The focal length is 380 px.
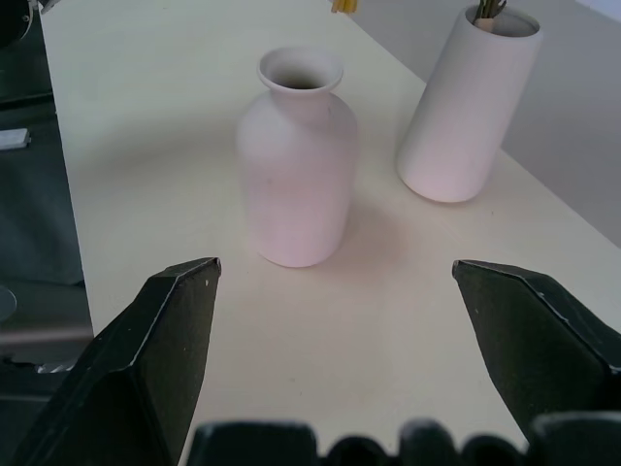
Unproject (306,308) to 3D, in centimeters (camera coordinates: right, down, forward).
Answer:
(0.0, 5.2, 26.3)

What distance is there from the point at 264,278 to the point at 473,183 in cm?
18.8

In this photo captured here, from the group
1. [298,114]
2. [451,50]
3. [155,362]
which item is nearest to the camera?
[155,362]

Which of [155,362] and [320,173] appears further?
[320,173]

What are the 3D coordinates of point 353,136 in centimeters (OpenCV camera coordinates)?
(2.8, -5.5, 22.0)

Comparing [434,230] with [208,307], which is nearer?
[208,307]

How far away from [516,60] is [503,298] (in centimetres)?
22.3

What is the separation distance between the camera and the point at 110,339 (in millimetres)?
62

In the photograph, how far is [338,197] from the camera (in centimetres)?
23.6

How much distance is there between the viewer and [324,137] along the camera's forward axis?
20.2 centimetres

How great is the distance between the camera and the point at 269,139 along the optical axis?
0.677ft

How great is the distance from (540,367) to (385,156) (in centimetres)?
32.2

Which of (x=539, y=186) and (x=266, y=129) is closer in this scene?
(x=266, y=129)

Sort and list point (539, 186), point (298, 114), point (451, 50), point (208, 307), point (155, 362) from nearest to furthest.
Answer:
1. point (155, 362)
2. point (208, 307)
3. point (298, 114)
4. point (451, 50)
5. point (539, 186)

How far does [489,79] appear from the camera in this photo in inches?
9.98

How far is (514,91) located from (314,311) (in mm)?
202

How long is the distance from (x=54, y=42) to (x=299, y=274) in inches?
17.66

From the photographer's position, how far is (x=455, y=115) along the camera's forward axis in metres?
0.28

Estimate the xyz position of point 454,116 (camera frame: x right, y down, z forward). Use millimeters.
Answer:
(109, -85, 279)

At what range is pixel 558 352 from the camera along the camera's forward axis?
65 millimetres

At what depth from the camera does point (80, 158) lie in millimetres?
344

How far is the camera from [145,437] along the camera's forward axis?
0.204 ft
